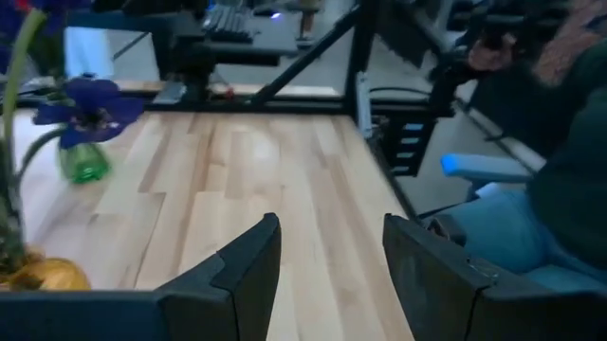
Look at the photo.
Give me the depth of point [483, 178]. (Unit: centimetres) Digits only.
95
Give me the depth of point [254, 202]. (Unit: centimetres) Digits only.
47
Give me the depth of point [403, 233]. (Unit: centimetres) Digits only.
9
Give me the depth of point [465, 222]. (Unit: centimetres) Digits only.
73
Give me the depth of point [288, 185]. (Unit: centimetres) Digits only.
51
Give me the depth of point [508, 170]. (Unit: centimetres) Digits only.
95
